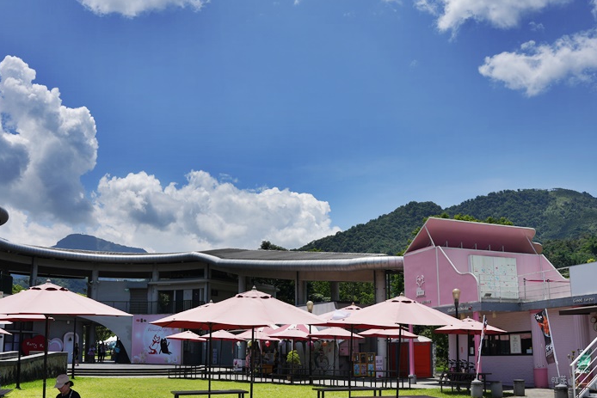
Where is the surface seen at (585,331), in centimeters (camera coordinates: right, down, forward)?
(1053, 488, 2061)

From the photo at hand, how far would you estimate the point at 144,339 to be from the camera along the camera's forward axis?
37.7m

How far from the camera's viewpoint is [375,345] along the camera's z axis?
3246cm

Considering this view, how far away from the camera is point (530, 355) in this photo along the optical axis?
75.5 feet

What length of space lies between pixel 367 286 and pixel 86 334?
136 feet

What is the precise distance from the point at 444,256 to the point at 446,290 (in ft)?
5.25

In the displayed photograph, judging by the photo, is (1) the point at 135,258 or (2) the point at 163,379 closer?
(2) the point at 163,379

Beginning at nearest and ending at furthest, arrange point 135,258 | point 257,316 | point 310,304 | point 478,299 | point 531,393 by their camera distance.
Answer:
point 257,316 → point 531,393 → point 478,299 → point 310,304 → point 135,258

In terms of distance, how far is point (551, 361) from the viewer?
2133 centimetres

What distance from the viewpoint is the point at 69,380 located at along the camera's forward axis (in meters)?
7.92

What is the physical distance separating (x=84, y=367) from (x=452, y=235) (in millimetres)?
21062

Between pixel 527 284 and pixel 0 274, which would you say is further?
pixel 0 274

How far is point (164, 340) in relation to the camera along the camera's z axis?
123ft

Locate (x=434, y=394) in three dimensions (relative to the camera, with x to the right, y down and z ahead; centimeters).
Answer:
(436, 629, 1781)

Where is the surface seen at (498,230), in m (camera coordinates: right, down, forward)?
(9.98, 1.62, 28.31)

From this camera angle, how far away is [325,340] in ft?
101

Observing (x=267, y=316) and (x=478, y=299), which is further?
(x=478, y=299)

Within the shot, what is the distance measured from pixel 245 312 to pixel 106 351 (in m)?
53.3

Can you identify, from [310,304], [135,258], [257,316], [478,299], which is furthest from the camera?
[135,258]

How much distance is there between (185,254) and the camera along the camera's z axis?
4039cm

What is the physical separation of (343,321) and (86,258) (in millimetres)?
34967

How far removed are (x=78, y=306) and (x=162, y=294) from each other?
38457 mm

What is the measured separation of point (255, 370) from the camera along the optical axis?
2907cm
